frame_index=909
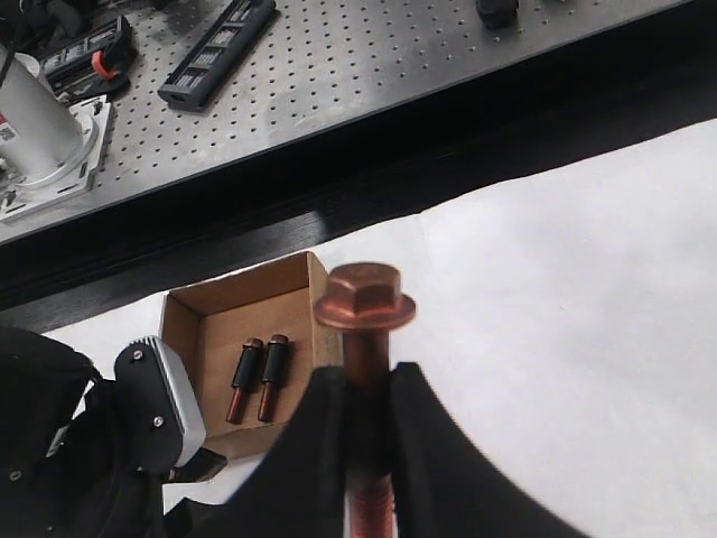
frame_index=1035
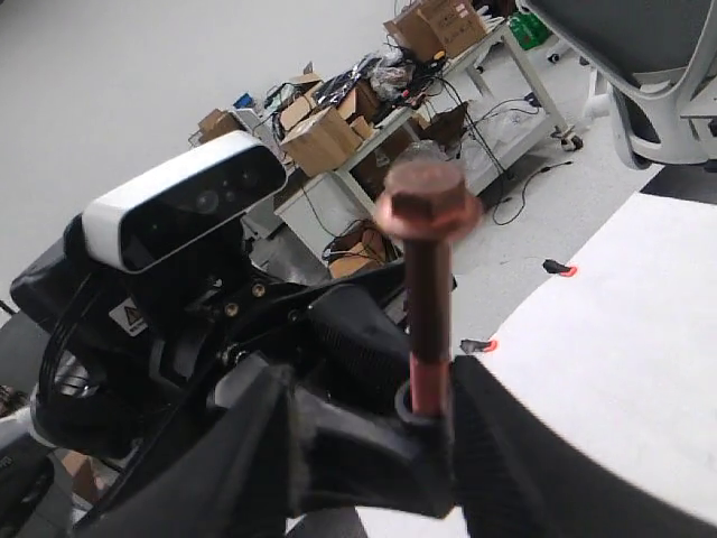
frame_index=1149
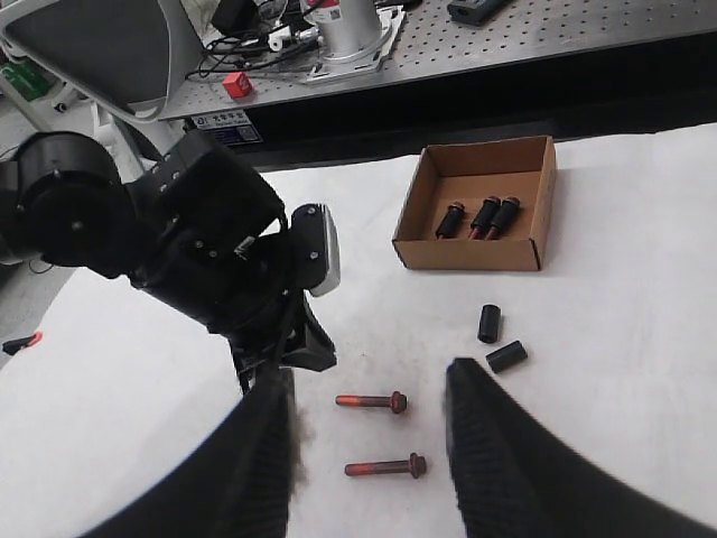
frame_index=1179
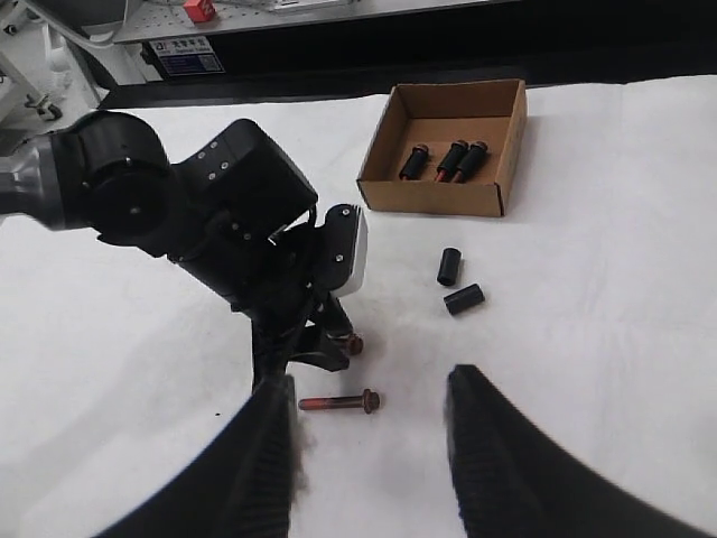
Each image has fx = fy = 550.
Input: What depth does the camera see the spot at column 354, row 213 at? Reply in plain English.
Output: Somewhere near 15.2 in.
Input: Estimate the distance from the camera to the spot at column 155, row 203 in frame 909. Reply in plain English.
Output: About 24.0 in from the camera.
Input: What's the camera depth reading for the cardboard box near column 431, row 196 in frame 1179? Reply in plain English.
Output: Somewhere near 21.8 in.
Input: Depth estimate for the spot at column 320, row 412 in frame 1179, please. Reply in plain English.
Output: That's 19.1 in.
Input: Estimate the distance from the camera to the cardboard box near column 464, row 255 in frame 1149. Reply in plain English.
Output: Close to 22.1 in.
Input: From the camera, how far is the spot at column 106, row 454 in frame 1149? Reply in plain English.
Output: Approximately 23.9 in.
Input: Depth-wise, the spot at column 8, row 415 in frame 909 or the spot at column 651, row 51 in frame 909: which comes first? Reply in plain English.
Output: The spot at column 8, row 415 in frame 909, it seems.
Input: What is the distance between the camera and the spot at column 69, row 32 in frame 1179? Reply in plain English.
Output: It's 54.3 in away.
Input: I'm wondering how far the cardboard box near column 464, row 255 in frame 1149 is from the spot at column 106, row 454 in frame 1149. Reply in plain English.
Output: That's roughly 17.5 in.
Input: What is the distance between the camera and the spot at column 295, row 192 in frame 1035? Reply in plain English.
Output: 108.7 in from the camera.
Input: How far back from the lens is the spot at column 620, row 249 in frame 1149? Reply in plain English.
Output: Depth: 21.0 in.
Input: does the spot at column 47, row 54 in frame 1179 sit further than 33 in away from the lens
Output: Yes
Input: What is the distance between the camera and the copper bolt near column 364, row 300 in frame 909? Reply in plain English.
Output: 3.9 in from the camera.
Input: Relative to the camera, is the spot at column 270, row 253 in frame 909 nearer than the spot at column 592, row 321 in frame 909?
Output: No
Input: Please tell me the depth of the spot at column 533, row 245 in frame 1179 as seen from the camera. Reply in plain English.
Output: Depth: 20.5 in.
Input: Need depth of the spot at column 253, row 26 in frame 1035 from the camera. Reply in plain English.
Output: The spot at column 253, row 26 in frame 1035 sits about 157.8 in away.
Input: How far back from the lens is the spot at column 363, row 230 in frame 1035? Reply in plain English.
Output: 102.0 in, roughly.
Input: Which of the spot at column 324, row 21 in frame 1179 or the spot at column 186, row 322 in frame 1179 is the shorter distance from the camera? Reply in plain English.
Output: The spot at column 186, row 322 in frame 1179, I think.
